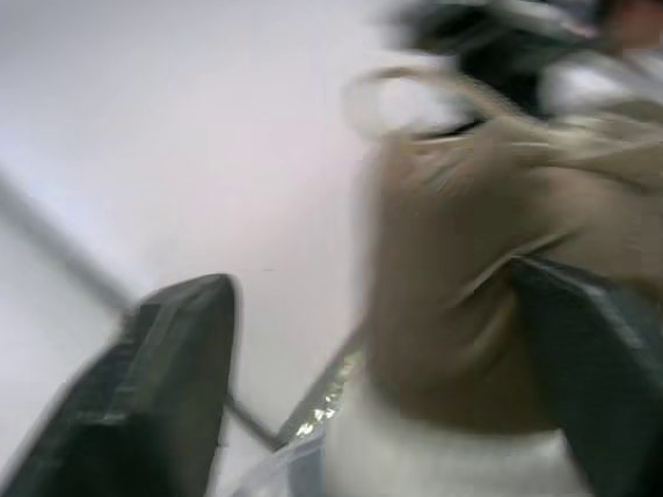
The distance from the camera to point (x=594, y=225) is 0.100 m.
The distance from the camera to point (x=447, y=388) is 0.104 m.
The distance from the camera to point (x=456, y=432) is 0.106 m.
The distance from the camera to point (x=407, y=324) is 0.108 m.
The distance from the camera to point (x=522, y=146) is 0.099 m.
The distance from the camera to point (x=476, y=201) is 0.097 m.
